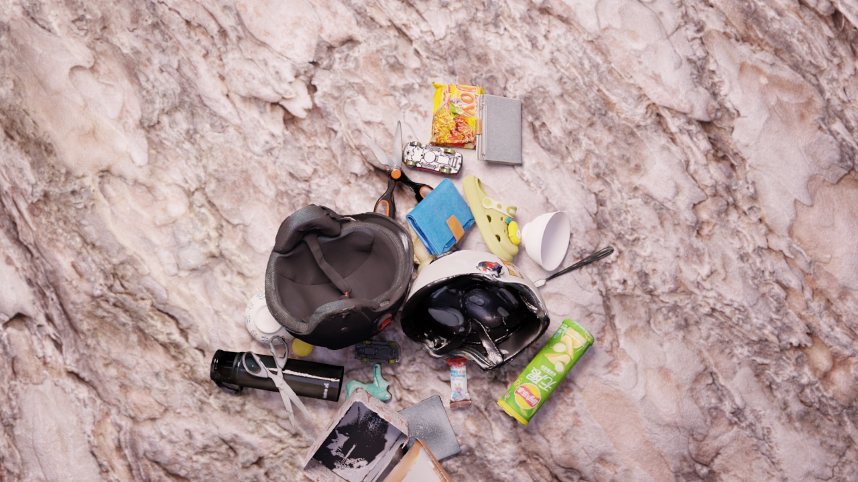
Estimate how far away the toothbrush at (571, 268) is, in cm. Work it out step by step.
Edge pixels: (535, 284), (613, 248)
Physical size across the view ~ 17.2 cm
Size in pixels = sqrt((613 - 535)**2 + (284 - 248)**2) = 86 px
Focal length ~ 620 px
Distance from the camera = focal length * physical size / size in pixels = 620 * 17.2 / 86 = 124.0 cm
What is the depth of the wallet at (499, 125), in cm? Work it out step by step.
Edge pixels: (499, 96), (499, 163)
Physical size across the view ~ 13.1 cm
Size in pixels = 163 - 96 = 67 px
Distance from the camera = focal length * physical size / size in pixels = 620 * 13.1 / 67 = 121.2 cm
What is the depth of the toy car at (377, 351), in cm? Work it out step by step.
Edge pixels: (354, 351), (400, 352)
Physical size across the view ~ 9.0 cm
Size in pixels = sqrt((400 - 354)**2 + (352 - 351)**2) = 46 px
Distance from the camera = focal length * physical size / size in pixels = 620 * 9.0 / 46 = 121.3 cm
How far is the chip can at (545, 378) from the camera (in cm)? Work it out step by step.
Edge pixels: (582, 328), (510, 415)
Physical size across the view ~ 21.9 cm
Size in pixels = sqrt((582 - 510)**2 + (415 - 328)**2) = 113 px
Distance from the camera = focal length * physical size / size in pixels = 620 * 21.9 / 113 = 120.2 cm
